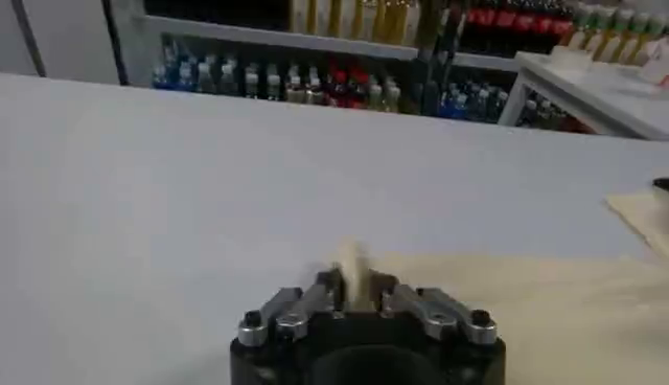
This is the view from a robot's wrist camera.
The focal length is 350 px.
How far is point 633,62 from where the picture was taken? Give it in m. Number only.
1.286
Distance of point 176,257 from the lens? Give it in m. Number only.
0.228
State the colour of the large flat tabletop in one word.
White
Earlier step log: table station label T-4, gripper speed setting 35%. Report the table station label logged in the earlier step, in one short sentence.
The table station label was T-4.
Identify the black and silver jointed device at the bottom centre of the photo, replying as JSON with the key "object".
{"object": "robot gripper"}
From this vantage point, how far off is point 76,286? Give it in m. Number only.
0.200
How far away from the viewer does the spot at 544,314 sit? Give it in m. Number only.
0.235
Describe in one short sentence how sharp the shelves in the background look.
The shelves in the background look slightly blurry.
